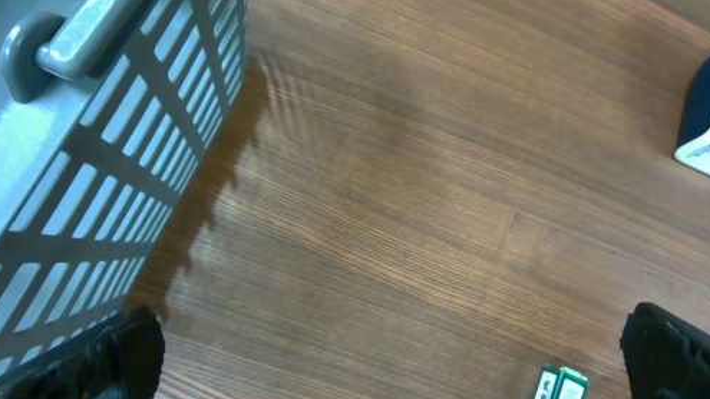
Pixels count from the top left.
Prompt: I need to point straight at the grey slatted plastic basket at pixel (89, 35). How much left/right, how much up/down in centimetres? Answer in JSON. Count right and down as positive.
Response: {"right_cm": -7, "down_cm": -5}

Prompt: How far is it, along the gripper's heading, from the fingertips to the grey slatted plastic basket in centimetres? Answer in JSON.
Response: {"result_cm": 4}

